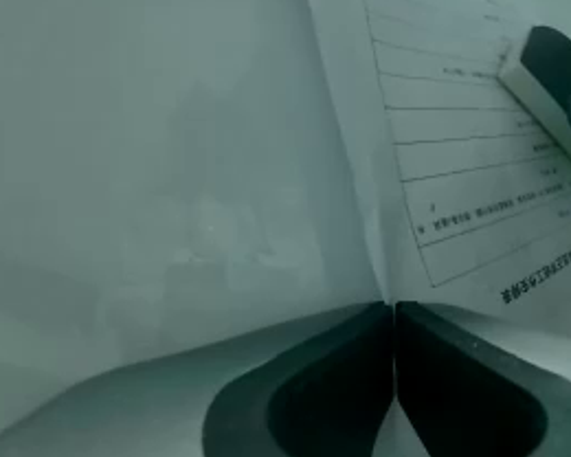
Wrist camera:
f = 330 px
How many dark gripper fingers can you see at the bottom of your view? Two
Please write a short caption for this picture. A robot gripper's dark fingertips close together beside a printed form in dim, greenish light.
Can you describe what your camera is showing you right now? The view has a dim, greenish tint, with a pale, slightly shiny surface filling the left side. On the right is a white paper printed with ruled lines and upside-down text, with a dark and white object at the upper right. My dark gripper fingers meet at the bottom, close to the edge of the paper.
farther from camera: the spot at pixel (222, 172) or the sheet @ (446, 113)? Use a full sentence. Between the spot at pixel (222, 172) and the sheet @ (446, 113), the object deeper in the scene is the sheet @ (446, 113).
